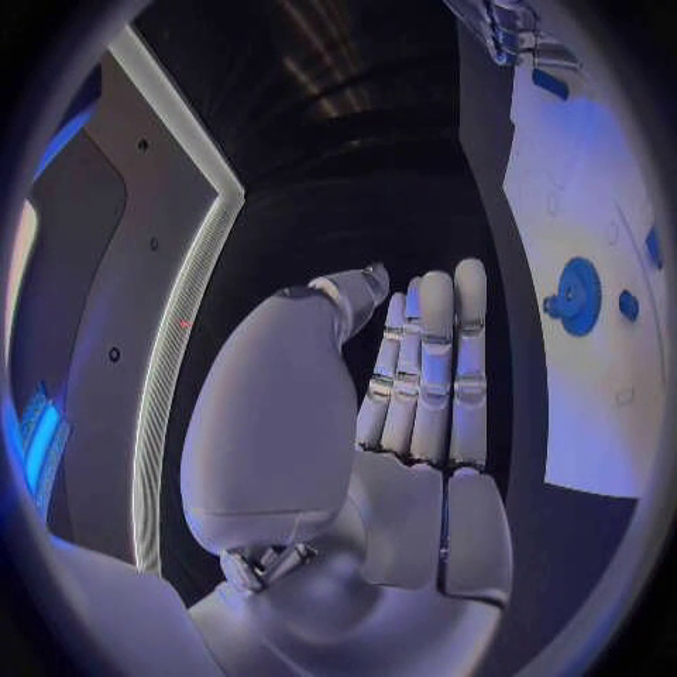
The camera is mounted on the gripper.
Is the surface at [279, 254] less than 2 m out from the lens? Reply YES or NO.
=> YES
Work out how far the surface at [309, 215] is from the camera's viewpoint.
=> About 0.935 m from the camera.
